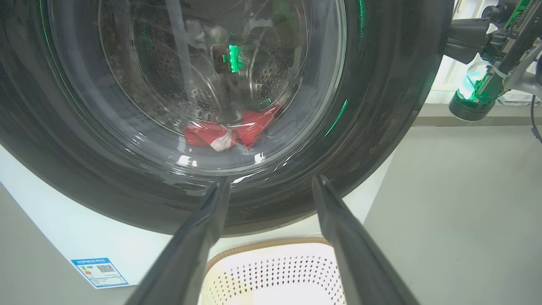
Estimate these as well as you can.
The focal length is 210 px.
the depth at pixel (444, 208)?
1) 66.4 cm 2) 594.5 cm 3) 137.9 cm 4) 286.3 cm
1)
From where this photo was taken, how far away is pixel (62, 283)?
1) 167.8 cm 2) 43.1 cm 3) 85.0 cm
2)
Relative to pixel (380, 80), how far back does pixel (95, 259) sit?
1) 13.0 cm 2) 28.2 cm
1)
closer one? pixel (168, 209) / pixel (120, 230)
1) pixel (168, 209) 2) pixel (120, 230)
1)
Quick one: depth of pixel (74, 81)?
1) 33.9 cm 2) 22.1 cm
2)
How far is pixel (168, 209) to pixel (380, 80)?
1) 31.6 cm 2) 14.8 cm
1)
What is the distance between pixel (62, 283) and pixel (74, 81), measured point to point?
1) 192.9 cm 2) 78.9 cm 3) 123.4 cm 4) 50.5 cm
4)
